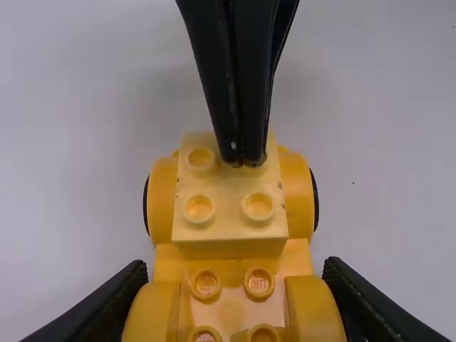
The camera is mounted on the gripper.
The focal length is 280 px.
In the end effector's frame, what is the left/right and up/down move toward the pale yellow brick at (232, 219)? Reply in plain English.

Correction is 0.001 metres left and 0.028 metres up.

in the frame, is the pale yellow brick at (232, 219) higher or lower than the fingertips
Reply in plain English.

The pale yellow brick at (232, 219) is higher in the frame.

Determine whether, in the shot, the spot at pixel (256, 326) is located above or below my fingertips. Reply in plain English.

In the shot, the spot at pixel (256, 326) is below the fingertips.

